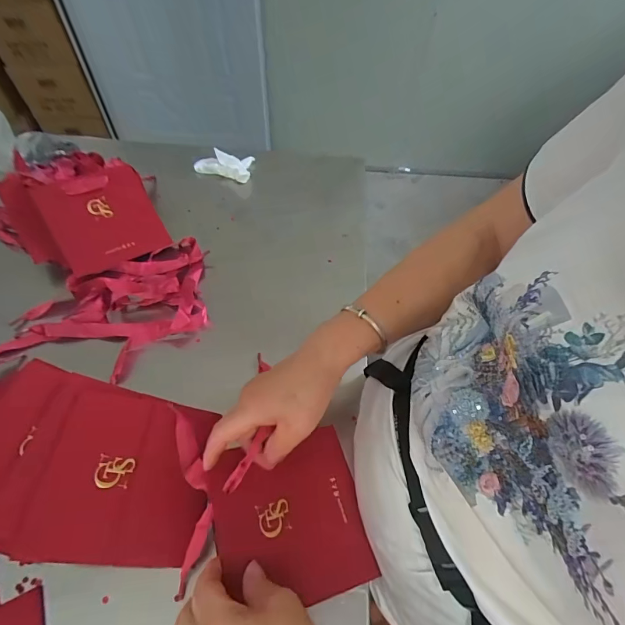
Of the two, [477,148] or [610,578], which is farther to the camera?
[477,148]

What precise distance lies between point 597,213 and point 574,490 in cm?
13.8

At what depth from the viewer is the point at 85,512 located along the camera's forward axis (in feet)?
1.025

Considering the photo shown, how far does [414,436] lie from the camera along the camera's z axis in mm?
272

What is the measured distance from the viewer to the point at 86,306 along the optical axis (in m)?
0.490

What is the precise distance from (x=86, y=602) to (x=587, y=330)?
0.422 metres

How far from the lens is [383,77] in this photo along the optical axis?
42.2cm

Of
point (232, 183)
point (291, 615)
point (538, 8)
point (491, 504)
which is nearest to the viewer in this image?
point (491, 504)

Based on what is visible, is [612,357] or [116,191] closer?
[612,357]

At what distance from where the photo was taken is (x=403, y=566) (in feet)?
0.914

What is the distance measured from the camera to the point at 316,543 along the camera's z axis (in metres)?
0.329

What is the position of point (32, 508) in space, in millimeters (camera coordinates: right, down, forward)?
(-233, 164, 303)

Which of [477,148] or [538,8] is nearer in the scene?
[538,8]

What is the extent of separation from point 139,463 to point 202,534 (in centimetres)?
9.0

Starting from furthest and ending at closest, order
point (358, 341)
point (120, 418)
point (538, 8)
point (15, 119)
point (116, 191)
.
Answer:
1. point (15, 119)
2. point (116, 191)
3. point (538, 8)
4. point (120, 418)
5. point (358, 341)

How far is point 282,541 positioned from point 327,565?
0.044 meters

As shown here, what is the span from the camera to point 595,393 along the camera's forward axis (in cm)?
15.6

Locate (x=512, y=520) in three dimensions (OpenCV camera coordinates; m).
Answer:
(0.106, 0.110, 0.193)

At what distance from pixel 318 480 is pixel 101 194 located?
1.632ft

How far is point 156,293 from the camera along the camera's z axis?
0.496m

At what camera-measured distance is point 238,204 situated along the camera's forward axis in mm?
663

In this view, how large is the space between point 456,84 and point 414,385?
406 millimetres

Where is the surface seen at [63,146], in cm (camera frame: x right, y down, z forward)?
(-45.2, -30.2, 66.2)
